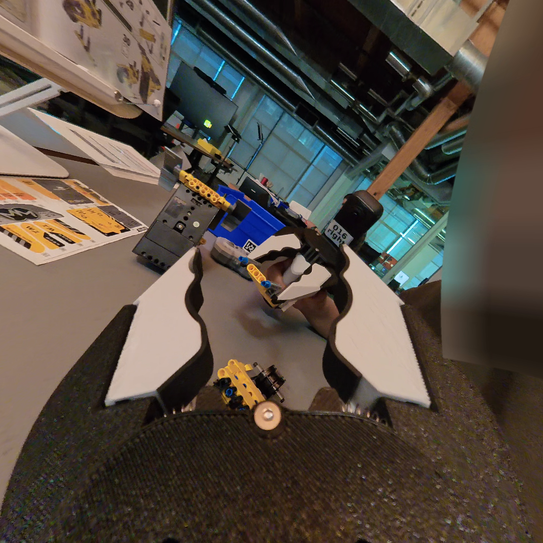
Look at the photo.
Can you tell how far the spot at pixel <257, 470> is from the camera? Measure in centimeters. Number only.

4.4

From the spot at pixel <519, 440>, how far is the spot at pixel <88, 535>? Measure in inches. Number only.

12.5

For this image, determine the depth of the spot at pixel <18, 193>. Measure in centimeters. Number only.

24.9

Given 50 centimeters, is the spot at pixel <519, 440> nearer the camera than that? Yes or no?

yes

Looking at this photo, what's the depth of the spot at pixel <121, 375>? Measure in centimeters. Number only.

6.4

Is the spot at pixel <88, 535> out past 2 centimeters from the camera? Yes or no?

yes

